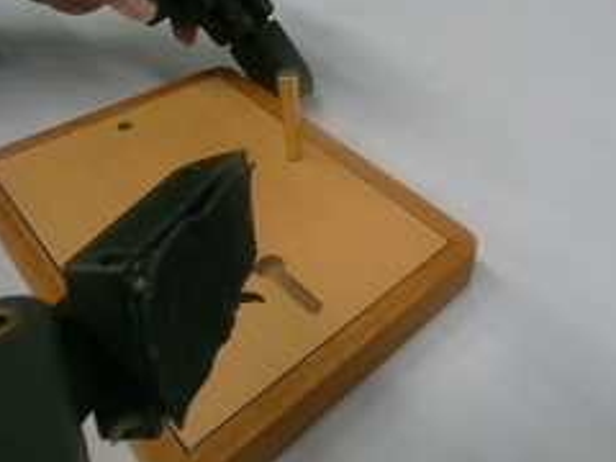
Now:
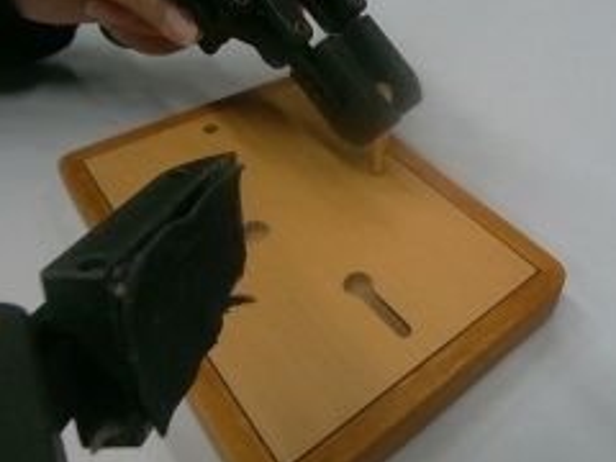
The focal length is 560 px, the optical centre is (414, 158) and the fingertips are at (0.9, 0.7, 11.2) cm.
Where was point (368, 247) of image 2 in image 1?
[281, 230]
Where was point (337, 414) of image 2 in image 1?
[244, 393]
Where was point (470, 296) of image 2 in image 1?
[382, 270]
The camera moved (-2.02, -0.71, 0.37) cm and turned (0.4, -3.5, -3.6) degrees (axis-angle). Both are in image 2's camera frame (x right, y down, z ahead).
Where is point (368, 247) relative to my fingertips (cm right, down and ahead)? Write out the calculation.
In image 1: (281, 230)
Lens distortion: small
Corrected for the turn = (281, 230) rotated by (-0.4, 3.5, 3.6) degrees = (312, 226)
Shift in x = 312 - 368 = -56 px
Pixels from centre = 312 - 414 = -102 px
Depth = (focal length * move right - pixels from centre * move ahead) / shift = (560 * (-2.02) - (-102) * 0.37) / (-56) = (-1131.2 - (-37.74)) / (-56) = -1093.46 / (-56) = 19.5 cm
Right of the camera = (x - centre x) * depth / focal length = (368 - 414) * 19.5 / 560 = -1.6 cm
Down from the camera = (y - centre y) * depth / focal length = (247 - 158) * 19.5 / 560 = 3.1 cm
From the fingertips = (right, down, depth) - fingertips = (-1.6, 3.1, 19.5) - (0.9, 0.7, 11.2) = (-2.5, 2.4, 8.3) cm
Would the fingertips close on that exact spot? no
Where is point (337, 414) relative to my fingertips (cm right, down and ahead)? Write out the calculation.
In image 1: (244, 393)
Lens distortion: small
Corrected for the turn = (244, 393) rotated by (-0.4, 3.5, 3.6) degrees = (266, 384)
Shift in x = 266 - 337 = -71 px
Pixels from centre = 266 - 414 = -148 px
Depth = (focal length * move right - pixels from centre * move ahead) / shift = (560 * (-2.02) - (-148) * 0.37) / (-71) = (-1131.2 - (-54.76)) / (-71) = -1076.44 / (-71) = 15.2 cm
Right of the camera = (x - centre x) * depth / focal length = (337 - 414) * 15.2 / 560 = -2.1 cm
Down from the camera = (y - centre y) * depth / focal length = (414 - 158) * 15.2 / 560 = 6.9 cm
From the fingertips = (right, down, depth) - fingertips = (-2.1, 6.9, 15.2) - (0.9, 0.7, 11.2) = (-3.0, 6.2, 4.0) cm
Would the fingertips close on that exact spot? no
